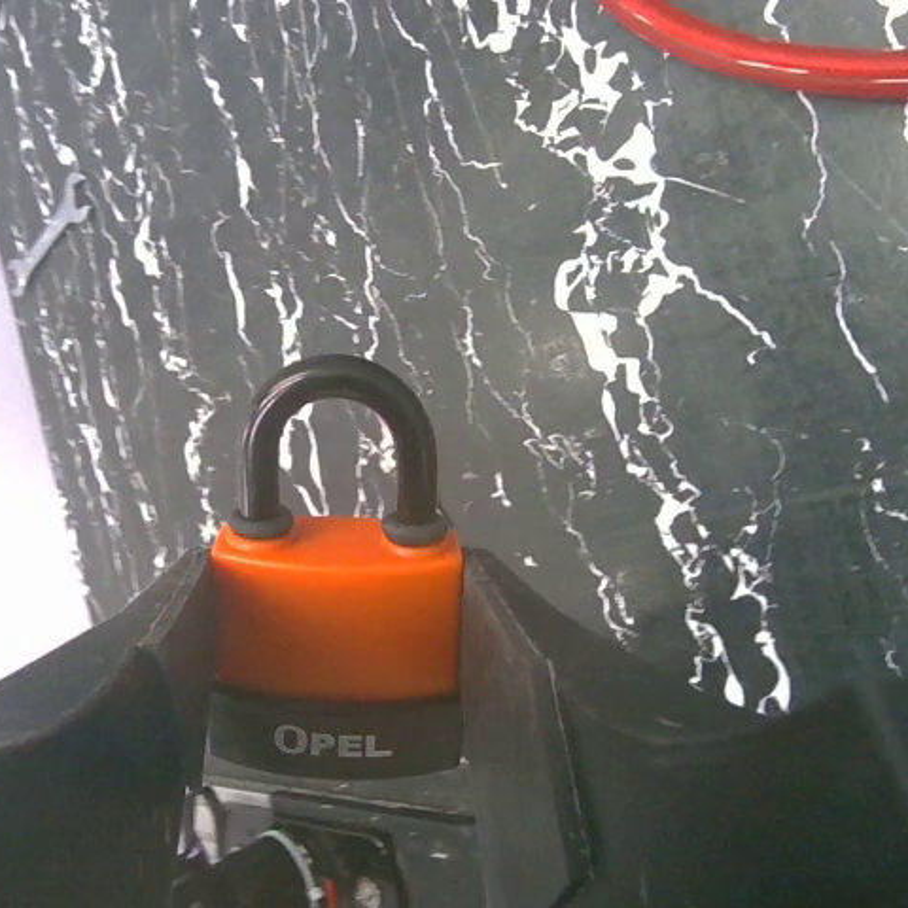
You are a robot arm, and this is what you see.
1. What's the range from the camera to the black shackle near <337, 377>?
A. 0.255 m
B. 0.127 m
B
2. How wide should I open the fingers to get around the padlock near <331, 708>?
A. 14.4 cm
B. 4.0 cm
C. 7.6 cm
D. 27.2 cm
B
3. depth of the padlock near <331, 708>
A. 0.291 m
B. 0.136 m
B
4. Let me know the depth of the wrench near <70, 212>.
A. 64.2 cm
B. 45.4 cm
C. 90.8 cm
A
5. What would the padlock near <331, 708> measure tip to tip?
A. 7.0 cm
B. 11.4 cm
A
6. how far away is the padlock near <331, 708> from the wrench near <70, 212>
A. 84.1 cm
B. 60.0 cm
B
